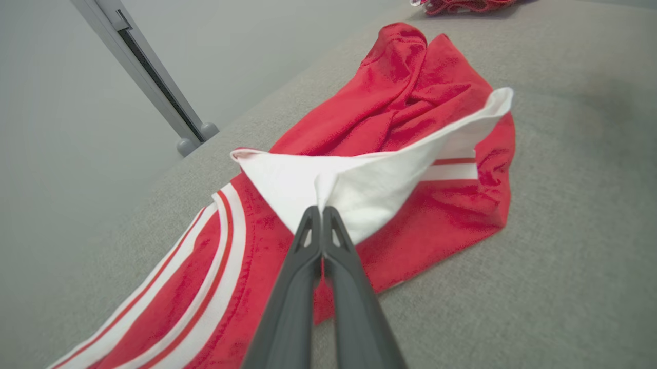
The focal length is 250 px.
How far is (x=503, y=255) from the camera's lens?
15.3 centimetres

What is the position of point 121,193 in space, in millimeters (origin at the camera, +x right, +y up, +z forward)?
(-461, 5, 545)

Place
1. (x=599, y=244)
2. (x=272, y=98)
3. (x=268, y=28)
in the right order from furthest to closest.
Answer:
(x=268, y=28) → (x=272, y=98) → (x=599, y=244)

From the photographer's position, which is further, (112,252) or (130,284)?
(112,252)

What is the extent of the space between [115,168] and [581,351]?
28.39 inches

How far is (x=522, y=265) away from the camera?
149 millimetres

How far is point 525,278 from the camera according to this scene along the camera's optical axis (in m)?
0.145

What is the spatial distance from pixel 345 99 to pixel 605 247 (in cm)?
22.2

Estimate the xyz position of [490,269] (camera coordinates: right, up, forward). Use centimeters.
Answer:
(9.8, -4.5, 15.0)

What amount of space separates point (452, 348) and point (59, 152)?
66.4 centimetres

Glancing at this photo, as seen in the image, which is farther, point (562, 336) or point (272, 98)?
point (272, 98)

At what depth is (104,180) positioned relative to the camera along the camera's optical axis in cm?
51.1

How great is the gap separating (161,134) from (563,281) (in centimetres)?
69.4

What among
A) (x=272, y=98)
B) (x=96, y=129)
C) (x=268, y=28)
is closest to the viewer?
(x=272, y=98)

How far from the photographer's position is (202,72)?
57.1 cm

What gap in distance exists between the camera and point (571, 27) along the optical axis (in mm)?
304

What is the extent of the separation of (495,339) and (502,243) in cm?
5.8

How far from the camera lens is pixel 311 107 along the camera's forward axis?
0.299 m

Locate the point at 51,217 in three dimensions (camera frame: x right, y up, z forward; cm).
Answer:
(-54.3, -4.2, 46.2)

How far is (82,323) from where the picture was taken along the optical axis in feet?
0.620

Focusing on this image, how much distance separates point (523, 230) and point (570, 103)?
0.503 ft

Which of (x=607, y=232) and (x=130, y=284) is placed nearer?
(x=607, y=232)

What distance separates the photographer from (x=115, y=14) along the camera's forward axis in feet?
1.395
